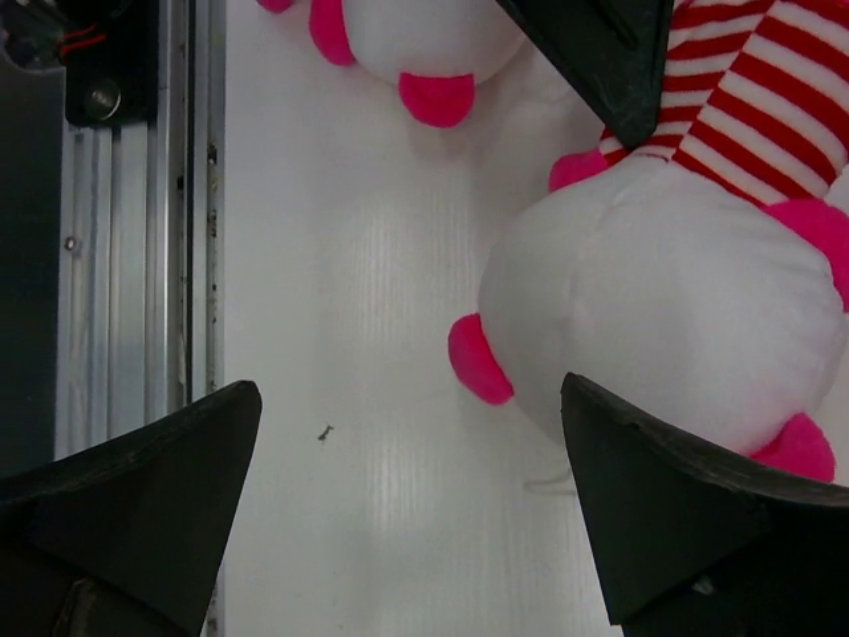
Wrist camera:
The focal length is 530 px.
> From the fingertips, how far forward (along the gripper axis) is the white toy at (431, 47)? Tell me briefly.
The white toy at (431, 47) is 195 mm ahead.
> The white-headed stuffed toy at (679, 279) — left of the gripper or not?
No.
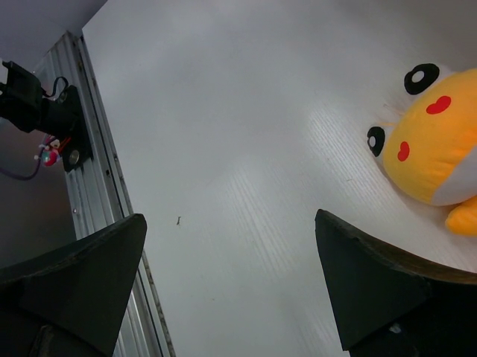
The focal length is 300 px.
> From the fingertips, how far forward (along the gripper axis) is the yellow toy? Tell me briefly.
The yellow toy is 71 mm ahead.
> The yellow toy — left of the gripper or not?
No.
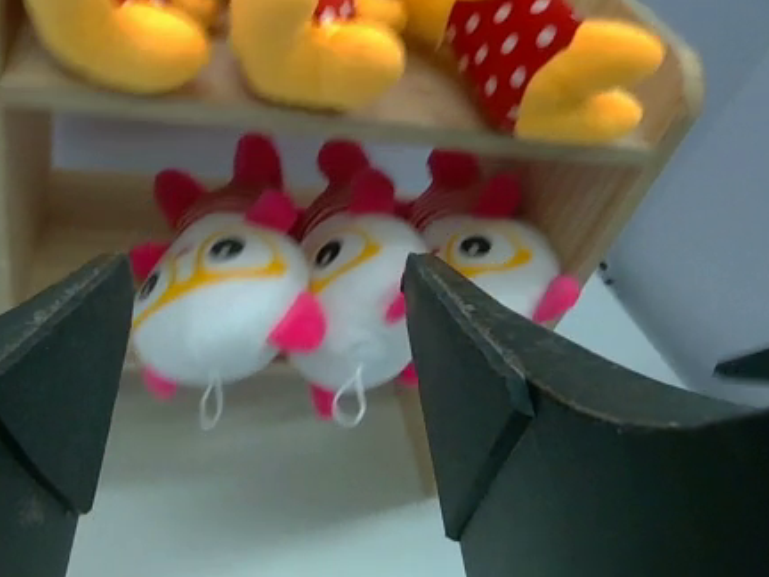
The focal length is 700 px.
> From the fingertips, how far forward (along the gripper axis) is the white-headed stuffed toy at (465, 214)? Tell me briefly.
The white-headed stuffed toy at (465, 214) is 234 mm ahead.
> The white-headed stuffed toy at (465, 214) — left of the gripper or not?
No.
